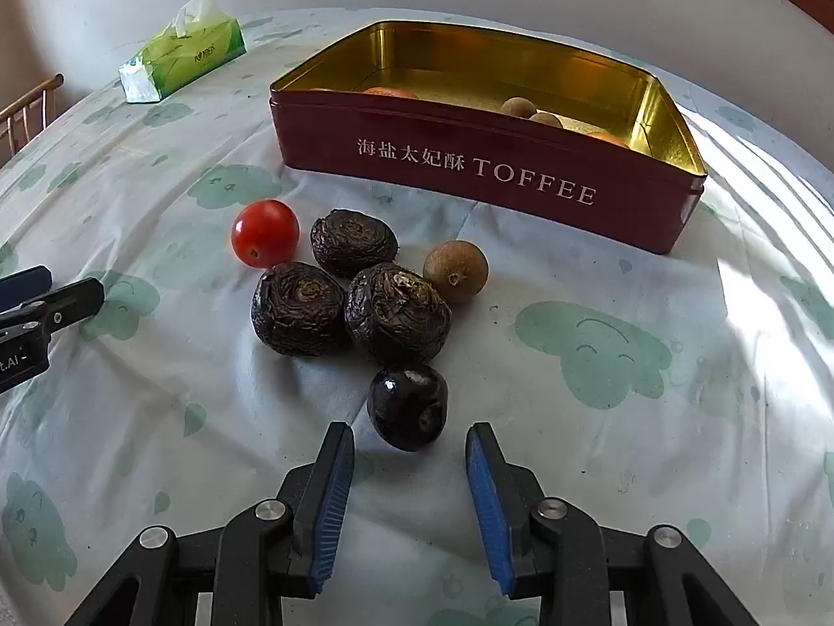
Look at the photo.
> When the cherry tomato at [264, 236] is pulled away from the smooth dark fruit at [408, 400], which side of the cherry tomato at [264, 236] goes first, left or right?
left
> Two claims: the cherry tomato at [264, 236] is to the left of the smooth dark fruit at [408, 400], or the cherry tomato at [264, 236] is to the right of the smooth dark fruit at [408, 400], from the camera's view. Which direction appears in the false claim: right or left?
right
